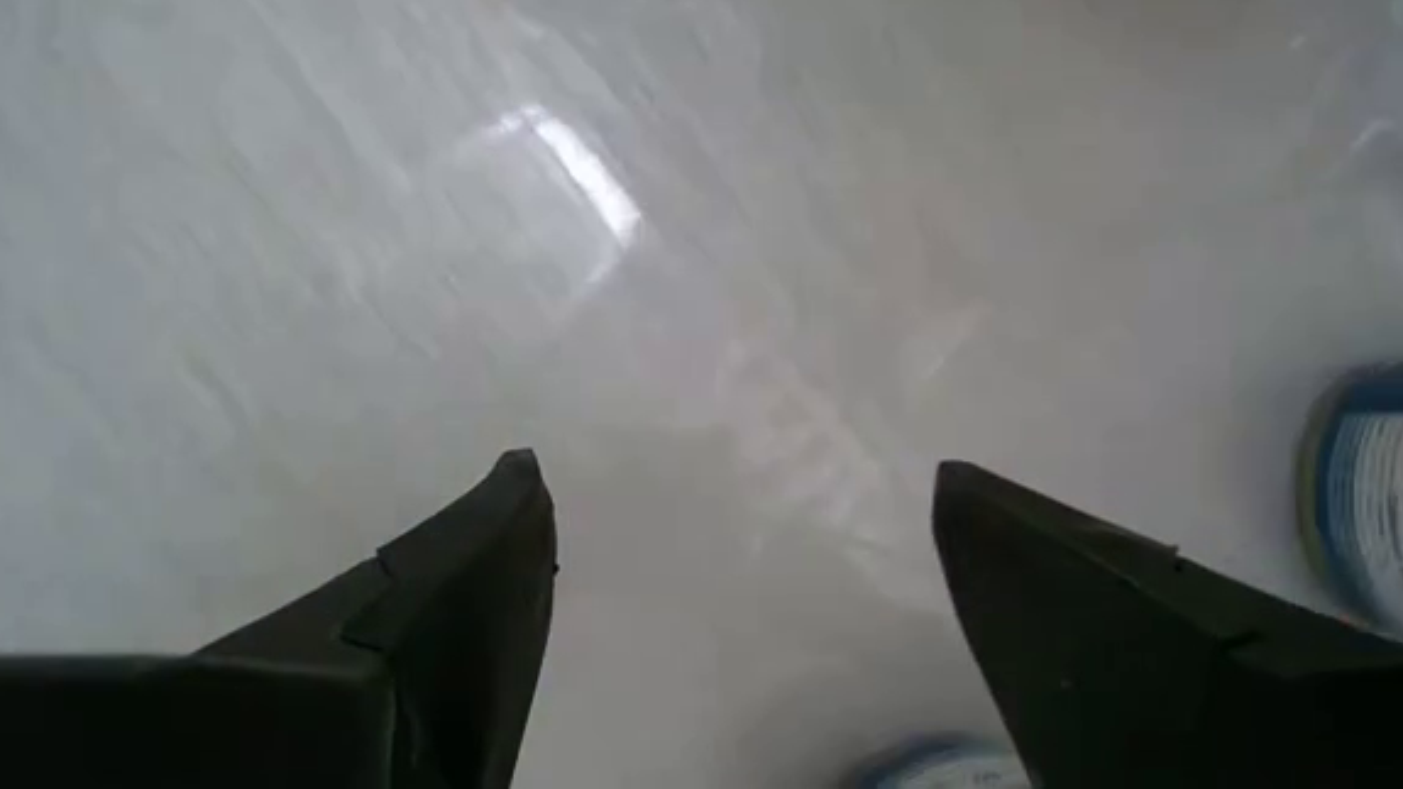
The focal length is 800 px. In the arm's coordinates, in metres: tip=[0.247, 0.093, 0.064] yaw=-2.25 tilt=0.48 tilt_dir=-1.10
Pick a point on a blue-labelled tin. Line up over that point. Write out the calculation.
Blue-labelled tin: at (1379, 519)
Spot straight below the gripper: (667, 459)
Error right in the picture ≈ 0.175 m
Error up in the picture ≈ -0.016 m
Picture right, in the arm's axes = (cos(yaw), sin(yaw)) = (cos(-2.25), sin(-2.25)) = (-0.628, -0.778)
Picture up, in the arm's axes = (-sin(yaw), cos(yaw)) = (0.778, -0.628)
Move = error right * picture right + error up * picture up = 0.175 * (-0.628, -0.778) + (-0.016) * (0.778, -0.628) = (-0.122, -0.126) m
New position = tip + move = (0.247, 0.093) + (-0.122, -0.126) = (0.125, -0.033) m
Length of the move = sqrt((-0.122)^2 + (-0.126)^2) = 0.175 m
Lined up to begin with (within 0.02 m)? 0.175 >= 0.02, so no
